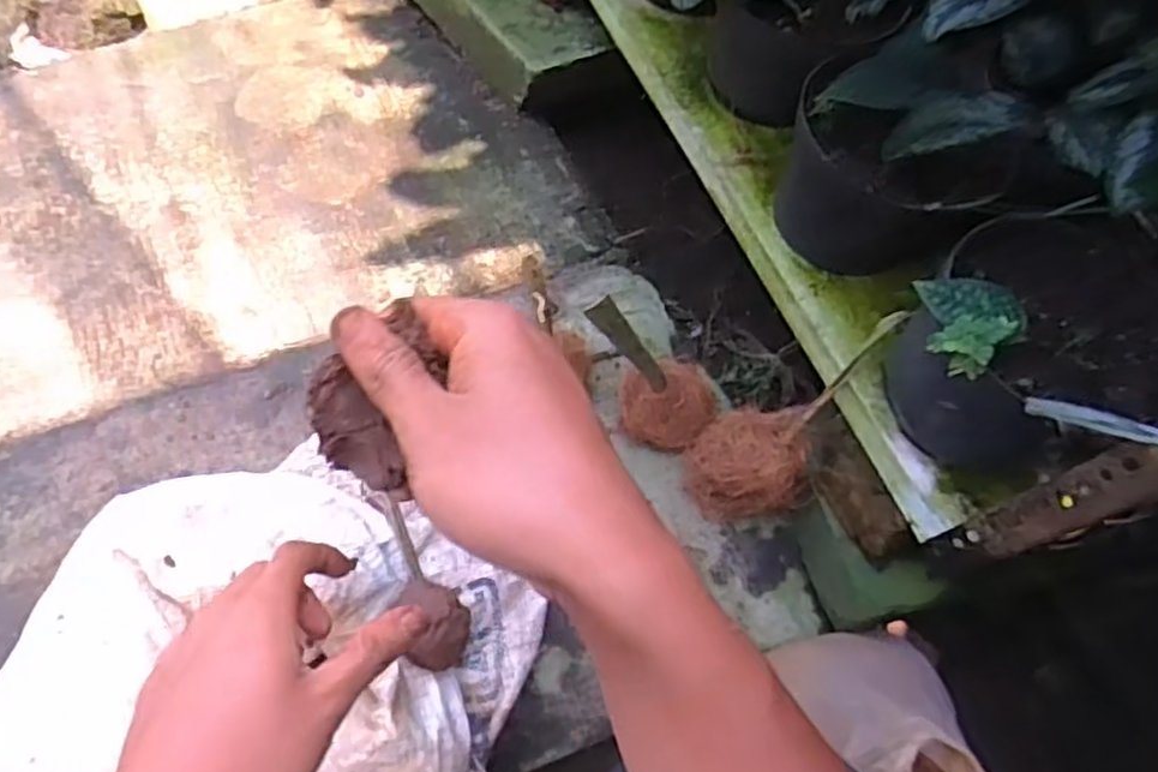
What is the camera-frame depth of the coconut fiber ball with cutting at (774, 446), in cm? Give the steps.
Edges: (688, 449), (905, 320)
Actual span across the view ~ 22.6 cm
Apparent span = sqrt((905 - 688)**2 + (449 - 320)**2) = 252 px
Focal length ~ 810 px
Depth = focal length * actual span / apparent span = 810 * 22.6 / 252 = 72.6 cm
